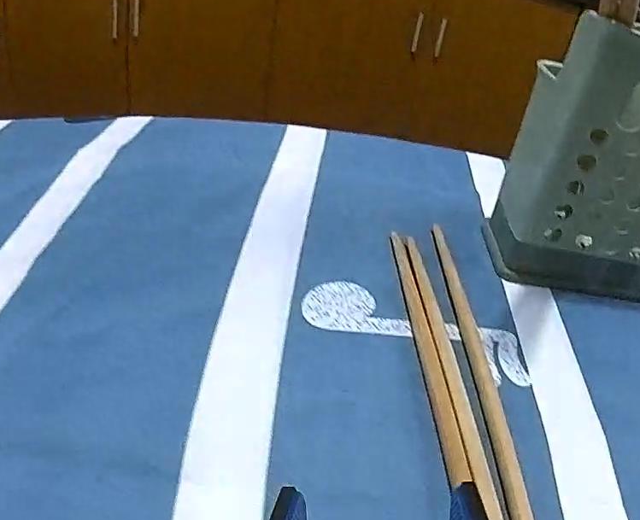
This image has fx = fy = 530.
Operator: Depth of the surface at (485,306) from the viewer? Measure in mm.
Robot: Maybe 243 mm.
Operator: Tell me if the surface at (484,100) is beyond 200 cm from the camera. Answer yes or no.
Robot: no
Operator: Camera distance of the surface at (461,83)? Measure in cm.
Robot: I'd estimate 132.0 cm.
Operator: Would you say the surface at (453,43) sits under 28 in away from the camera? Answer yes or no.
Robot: no
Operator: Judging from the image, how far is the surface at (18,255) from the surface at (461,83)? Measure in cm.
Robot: 128.6 cm
